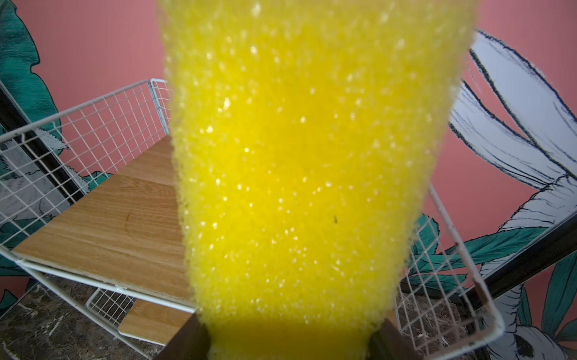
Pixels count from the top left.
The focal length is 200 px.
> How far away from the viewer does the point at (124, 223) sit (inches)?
Roughly 7.0 inches from the viewpoint.
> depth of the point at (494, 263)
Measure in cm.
Somewhere near 49.4 centimeters.
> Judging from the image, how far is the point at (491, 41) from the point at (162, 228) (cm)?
The distance is about 45.2 centimeters.
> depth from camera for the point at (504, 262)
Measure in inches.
I'd estimate 19.0 inches.
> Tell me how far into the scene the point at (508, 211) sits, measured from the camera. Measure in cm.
It's about 40.7 centimeters away.
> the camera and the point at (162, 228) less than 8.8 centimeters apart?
no
